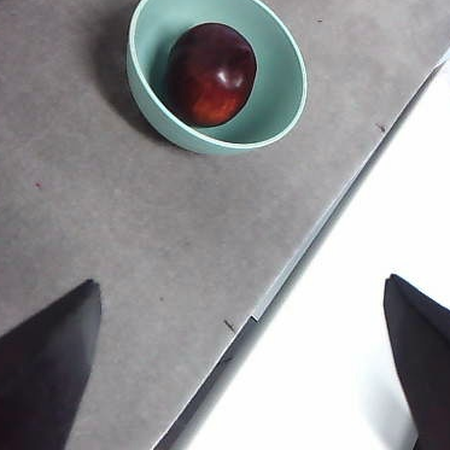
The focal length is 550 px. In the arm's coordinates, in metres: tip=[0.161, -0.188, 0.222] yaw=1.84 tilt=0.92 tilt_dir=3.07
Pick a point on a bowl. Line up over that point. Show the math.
Bowl: at (274, 118)
Spot straight below the gripper: (91, 386)
Offset right in the picture ≈ 0.094 m
Offset up in the picture ≈ 0.167 m
Picture right, in the arm's axes = (cos(yaw), sin(yaw)) = (cos(1.84), sin(1.84)) = (-0.266, 0.964)
Picture up, in the arm's axes = (-sin(yaw), cos(yaw)) = (-0.964, -0.266)
Move = offset right · picture right + offset up · picture up = 0.094 · (-0.266, 0.964) + 0.167 · (-0.964, -0.266) = (-0.186, 0.046) m
New position = tip + move = (0.161, -0.188) + (-0.186, 0.046) = (-0.025, -0.142) m
Length of the move = √((-0.186)² + 0.046²) = 0.192 m
Lined up already (within 0.02 m)? 0.192 ≥ 0.02, so no
